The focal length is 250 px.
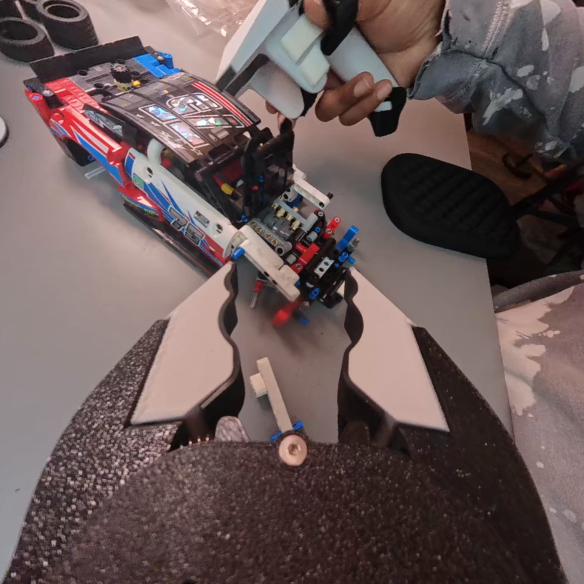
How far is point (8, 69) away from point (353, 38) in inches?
12.30

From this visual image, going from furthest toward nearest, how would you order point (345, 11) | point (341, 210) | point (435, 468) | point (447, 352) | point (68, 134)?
point (341, 210), point (447, 352), point (68, 134), point (345, 11), point (435, 468)

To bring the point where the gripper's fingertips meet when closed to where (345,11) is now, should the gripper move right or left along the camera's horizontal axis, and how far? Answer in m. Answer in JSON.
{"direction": "right", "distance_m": 0.034}

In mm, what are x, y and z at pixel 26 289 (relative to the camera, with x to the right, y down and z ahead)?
(-179, -2, 165)

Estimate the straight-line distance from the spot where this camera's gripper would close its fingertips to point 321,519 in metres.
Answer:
0.12

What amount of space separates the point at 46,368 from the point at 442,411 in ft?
0.69

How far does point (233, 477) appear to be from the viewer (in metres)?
0.05

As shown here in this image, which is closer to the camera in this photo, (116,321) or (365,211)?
(116,321)

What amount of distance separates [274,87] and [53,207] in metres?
0.20

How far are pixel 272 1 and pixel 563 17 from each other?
220mm

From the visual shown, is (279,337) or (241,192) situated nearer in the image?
(241,192)

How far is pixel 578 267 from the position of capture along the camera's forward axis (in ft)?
4.53

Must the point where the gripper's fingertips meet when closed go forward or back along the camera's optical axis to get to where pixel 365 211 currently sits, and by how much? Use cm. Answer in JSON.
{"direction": "forward", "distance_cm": 12.1}

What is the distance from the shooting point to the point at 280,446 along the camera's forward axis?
0.173ft

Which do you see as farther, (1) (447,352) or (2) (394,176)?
(2) (394,176)

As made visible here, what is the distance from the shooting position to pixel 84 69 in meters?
0.19

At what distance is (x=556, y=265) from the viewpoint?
1386 millimetres

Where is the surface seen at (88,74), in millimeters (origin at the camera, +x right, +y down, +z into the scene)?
(-154, -164, 186)

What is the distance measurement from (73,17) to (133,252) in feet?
0.93

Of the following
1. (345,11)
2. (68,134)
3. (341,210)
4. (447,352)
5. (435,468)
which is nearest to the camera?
(435,468)

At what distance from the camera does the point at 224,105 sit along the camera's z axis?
0.17 meters

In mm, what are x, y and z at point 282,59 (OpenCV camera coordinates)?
(-7, -161, 169)

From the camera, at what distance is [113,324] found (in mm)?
170

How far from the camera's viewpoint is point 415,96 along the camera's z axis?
0.22 meters

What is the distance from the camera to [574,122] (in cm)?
22.1

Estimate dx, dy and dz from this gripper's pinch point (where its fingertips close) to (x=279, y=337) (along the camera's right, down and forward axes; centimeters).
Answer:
(-1.0, 5.1, 4.4)

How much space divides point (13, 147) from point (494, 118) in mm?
419
